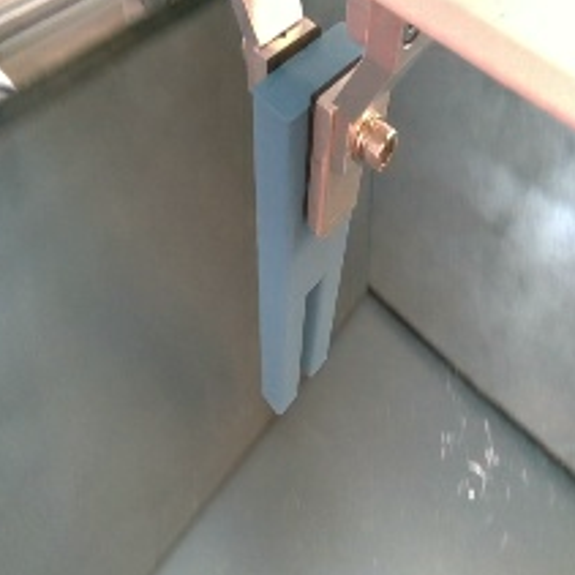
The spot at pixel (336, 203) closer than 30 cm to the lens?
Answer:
Yep.
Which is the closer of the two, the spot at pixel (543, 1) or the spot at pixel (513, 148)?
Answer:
The spot at pixel (543, 1).
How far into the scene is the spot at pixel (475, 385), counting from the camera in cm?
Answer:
About 34.0 cm.
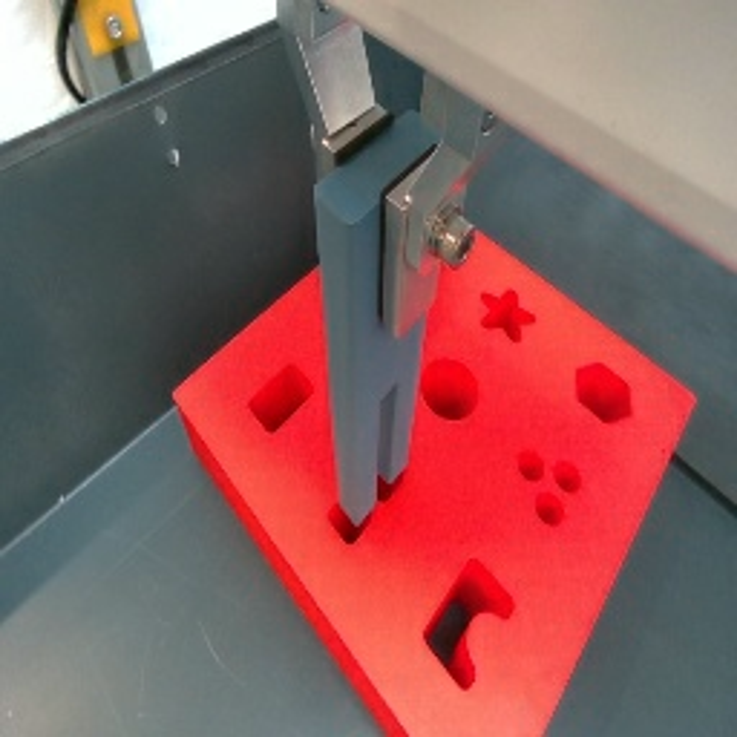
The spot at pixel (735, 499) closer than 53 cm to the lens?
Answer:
Yep.
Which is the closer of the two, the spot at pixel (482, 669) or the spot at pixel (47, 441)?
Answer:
The spot at pixel (482, 669).
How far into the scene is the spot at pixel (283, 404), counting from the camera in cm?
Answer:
About 29.4 cm.
